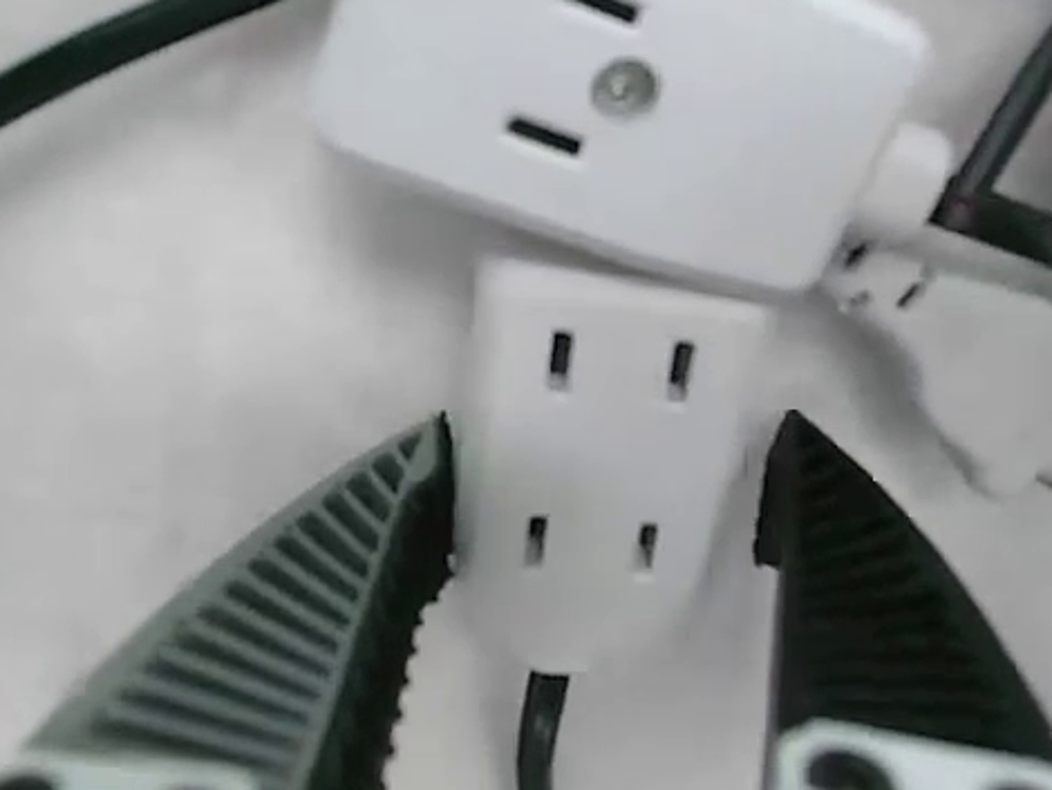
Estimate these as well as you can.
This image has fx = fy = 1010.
Query: Give an estimate of the distance between the larger grounded outlet block at (618, 90) and the small outlet socket at (598, 379).
Result: Around 0.030 m.
Query: Before the grasp: does the small outlet socket fit within a 0.07 m grip aperture? Yes or no?
Result: Yes.
